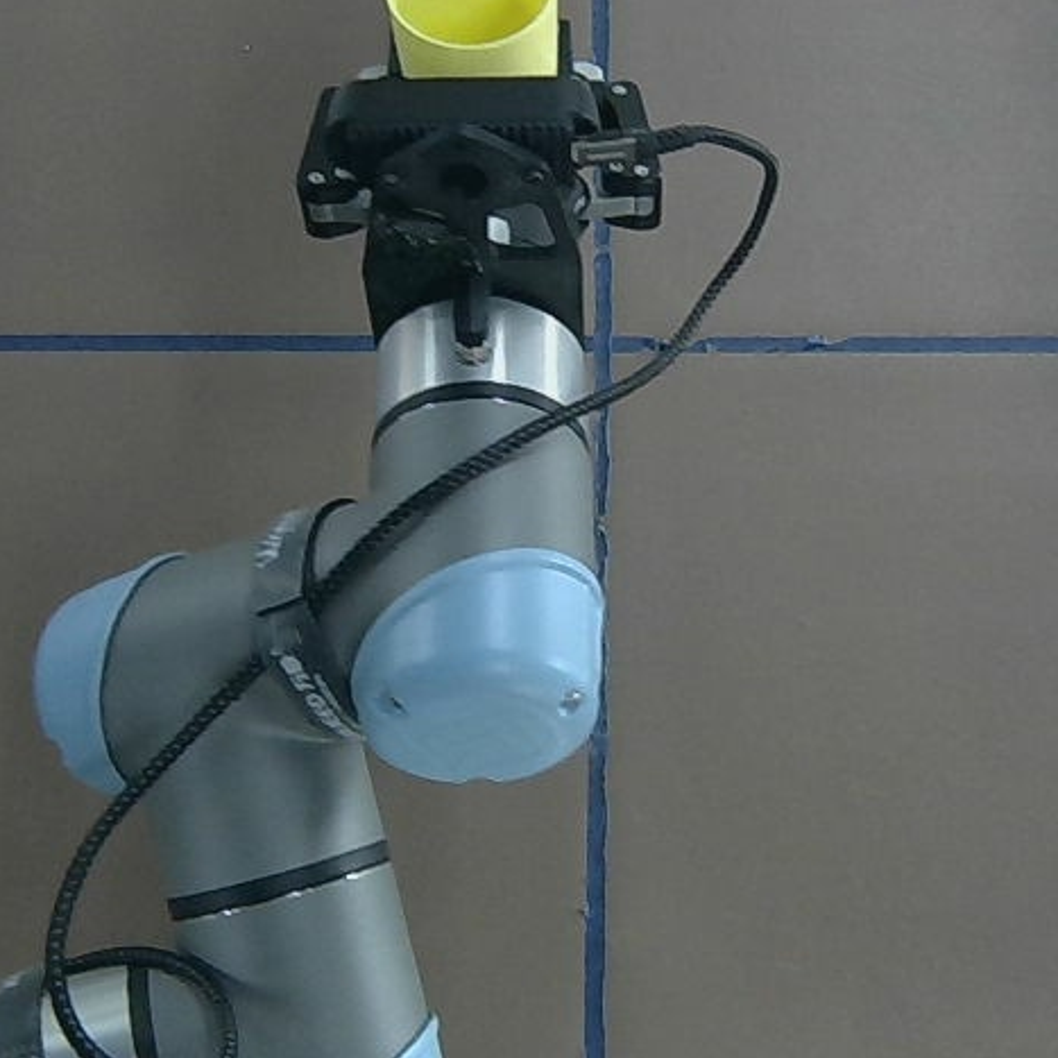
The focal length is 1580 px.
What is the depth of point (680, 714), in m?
0.823
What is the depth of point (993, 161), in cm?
94.0
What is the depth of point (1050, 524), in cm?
86.2
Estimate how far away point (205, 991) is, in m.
0.504
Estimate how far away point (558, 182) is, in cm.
50.9
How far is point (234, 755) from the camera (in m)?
0.510
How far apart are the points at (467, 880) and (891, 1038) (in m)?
0.221
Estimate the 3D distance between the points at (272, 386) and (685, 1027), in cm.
41.3
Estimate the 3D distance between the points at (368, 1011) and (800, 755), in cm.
35.2
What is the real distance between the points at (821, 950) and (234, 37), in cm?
64.1
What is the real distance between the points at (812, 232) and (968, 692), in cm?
28.5
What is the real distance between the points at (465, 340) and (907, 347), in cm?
43.2
